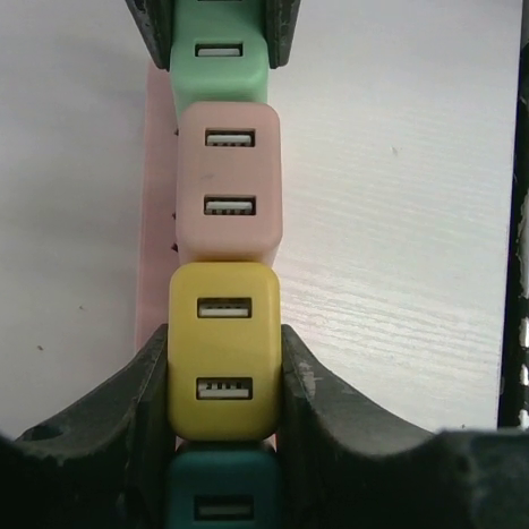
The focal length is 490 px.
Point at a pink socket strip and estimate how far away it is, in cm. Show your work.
Pixel: (228, 163)
Opposite edges: (177, 183), (280, 183)
Span in the image = 280 - 177 = 103 px
Actual span ≈ 2.5 cm
Distance = focal length * actual span / span in the image = 490 * 2.5 / 103 = 11.9 cm
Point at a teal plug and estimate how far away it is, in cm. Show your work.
Pixel: (224, 481)
Opposite edges: (168, 493), (280, 493)
Span in the image = 280 - 168 = 112 px
Actual span ≈ 2.3 cm
Distance = focal length * actual span / span in the image = 490 * 2.3 / 112 = 10.1 cm
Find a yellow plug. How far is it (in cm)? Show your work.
Pixel: (224, 293)
Opposite edges: (224, 263), (224, 440)
Span in the image = 440 - 263 = 177 px
Actual span ≈ 3.9 cm
Distance = focal length * actual span / span in the image = 490 * 3.9 / 177 = 10.8 cm
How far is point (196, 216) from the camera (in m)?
0.12
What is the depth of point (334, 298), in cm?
19.0
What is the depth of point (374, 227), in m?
0.20
